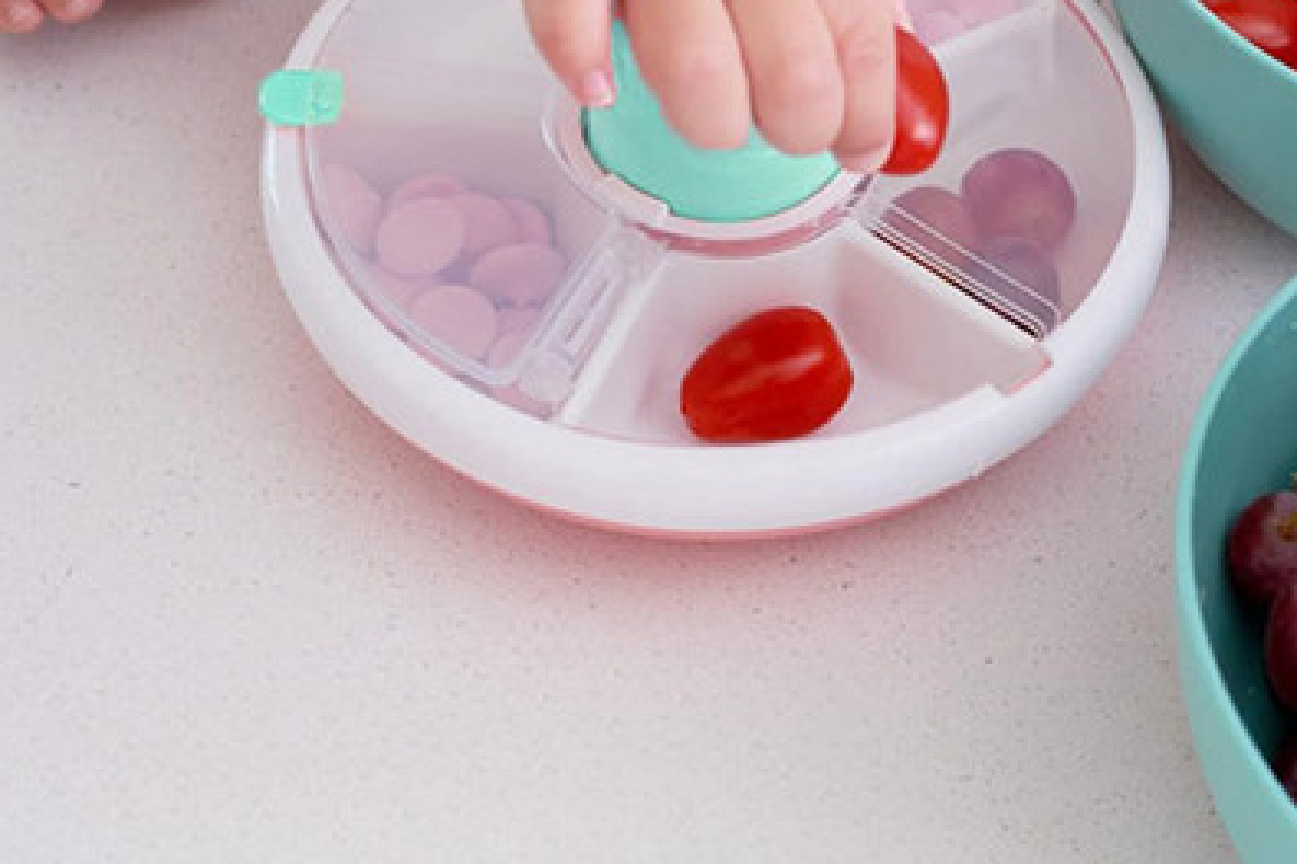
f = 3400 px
The white round lid near (638, 290) has a depth from the camera of sixty-nine centimetres.
Relative to the camera, the cherry tomato near (766, 379) sits at a depth of sixty-seven centimetres.
As far as I can tell, the spot at (1016, 248) is seventy centimetres from the camera.
Of the spot at (201, 228) and the spot at (1272, 343), the shallower in depth is the spot at (1272, 343).
A straight line from the white round lid near (638, 290) to the cherry tomato near (766, 379) would be four centimetres long.
The spot at (582, 652) is at a depth of sixty-six centimetres.
